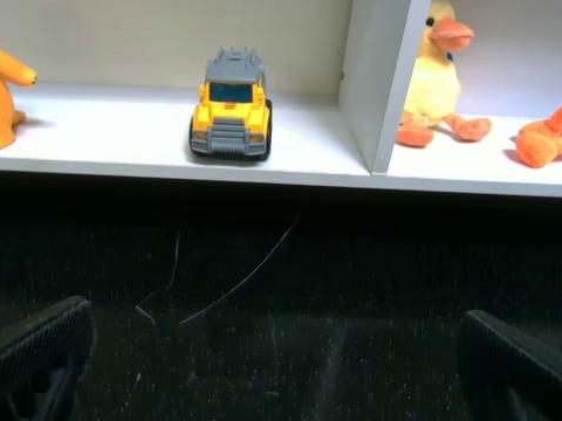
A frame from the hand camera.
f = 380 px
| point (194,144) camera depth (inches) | 11 |
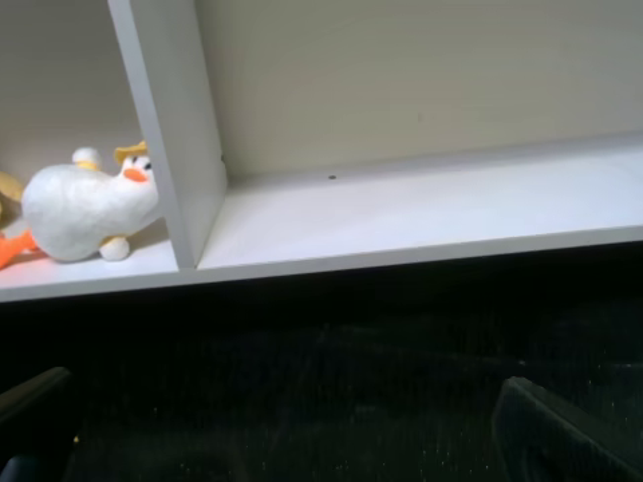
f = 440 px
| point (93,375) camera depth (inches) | 14 |
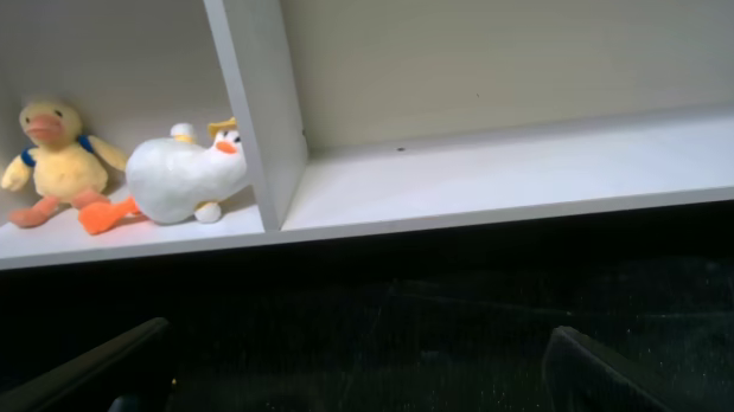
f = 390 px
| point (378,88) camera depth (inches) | 17 |
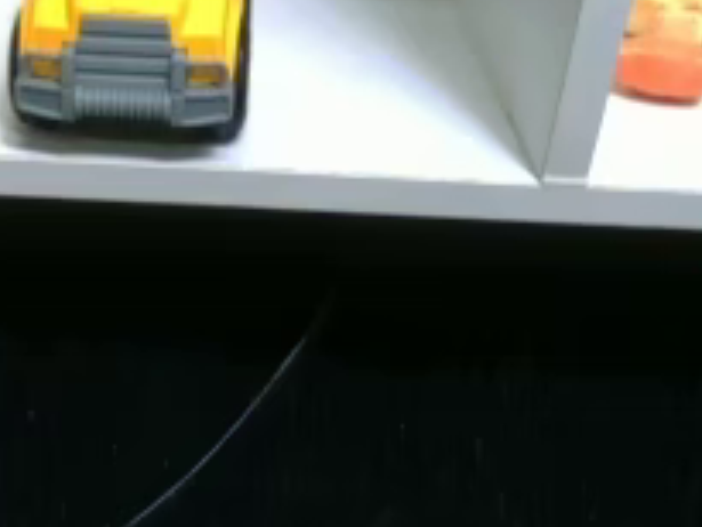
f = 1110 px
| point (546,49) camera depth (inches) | 12 |
